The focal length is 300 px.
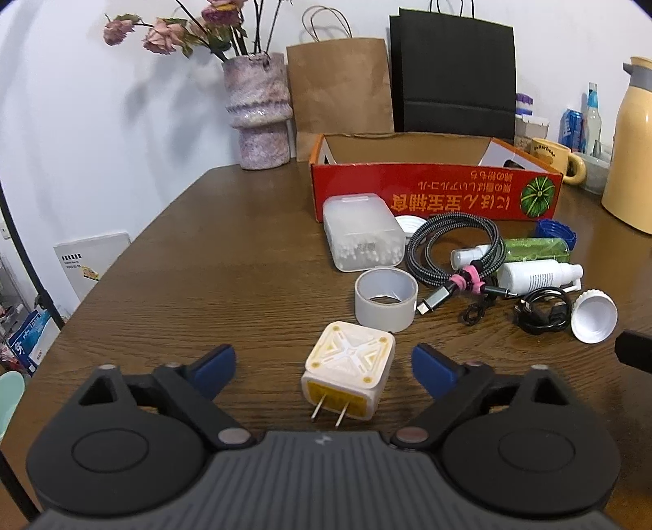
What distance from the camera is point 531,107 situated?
19.42 inches

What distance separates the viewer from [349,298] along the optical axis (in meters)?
0.244

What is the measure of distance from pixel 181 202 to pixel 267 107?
0.243m

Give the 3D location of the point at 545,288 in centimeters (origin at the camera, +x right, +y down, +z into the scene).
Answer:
(18.6, 1.4, 20.6)

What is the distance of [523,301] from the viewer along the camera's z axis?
0.197m

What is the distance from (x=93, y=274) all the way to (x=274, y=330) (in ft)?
3.469

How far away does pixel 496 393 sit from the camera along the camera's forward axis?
0.079 meters

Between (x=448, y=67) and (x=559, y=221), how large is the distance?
36.4 centimetres

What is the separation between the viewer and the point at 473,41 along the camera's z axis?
0.423 meters

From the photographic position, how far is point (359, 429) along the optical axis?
14.9 cm

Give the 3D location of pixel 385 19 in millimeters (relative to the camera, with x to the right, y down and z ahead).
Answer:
(138, -564, 494)

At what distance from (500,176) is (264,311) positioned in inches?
12.02

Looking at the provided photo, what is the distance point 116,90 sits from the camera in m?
0.565

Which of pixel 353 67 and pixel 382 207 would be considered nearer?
pixel 382 207

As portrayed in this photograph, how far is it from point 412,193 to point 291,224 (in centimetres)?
14.9

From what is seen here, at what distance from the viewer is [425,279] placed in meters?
0.247

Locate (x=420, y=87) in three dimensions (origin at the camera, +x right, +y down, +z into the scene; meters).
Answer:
(0.189, -0.361, 0.494)

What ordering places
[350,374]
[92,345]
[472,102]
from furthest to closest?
[472,102], [92,345], [350,374]

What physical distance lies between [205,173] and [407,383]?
0.650 metres

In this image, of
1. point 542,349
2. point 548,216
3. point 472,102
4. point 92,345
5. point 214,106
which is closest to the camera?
point 542,349

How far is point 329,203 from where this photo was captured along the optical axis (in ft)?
0.998

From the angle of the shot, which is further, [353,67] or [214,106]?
[214,106]
